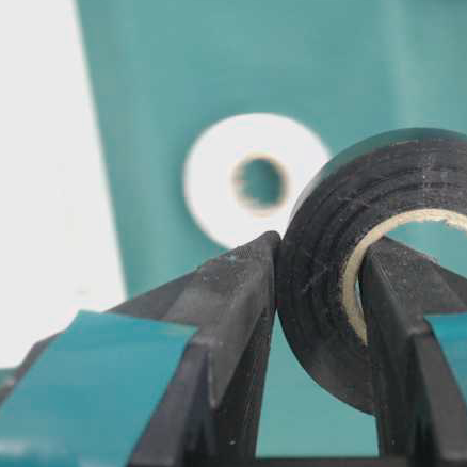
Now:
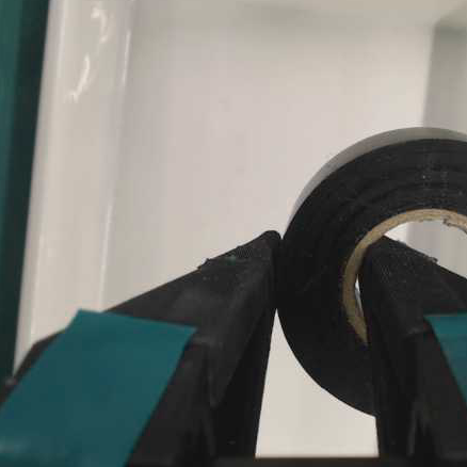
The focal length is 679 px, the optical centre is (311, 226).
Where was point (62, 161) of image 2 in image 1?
out of view
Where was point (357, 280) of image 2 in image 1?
moved
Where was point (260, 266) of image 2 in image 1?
on the gripper
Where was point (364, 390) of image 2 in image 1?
moved
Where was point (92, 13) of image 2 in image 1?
out of view
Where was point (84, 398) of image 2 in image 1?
on the gripper
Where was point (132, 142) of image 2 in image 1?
out of view
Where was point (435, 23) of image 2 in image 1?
out of view
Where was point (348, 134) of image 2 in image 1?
out of view
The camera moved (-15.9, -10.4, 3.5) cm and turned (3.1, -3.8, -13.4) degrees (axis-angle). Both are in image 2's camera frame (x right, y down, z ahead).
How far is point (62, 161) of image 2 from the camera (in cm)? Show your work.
In image 1: out of view, so can't triangulate
Depth by eye ≈ 33.1 cm
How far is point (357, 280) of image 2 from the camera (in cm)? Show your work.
In image 1: it moved, so can't triangulate
Depth by eye ≈ 14.6 cm
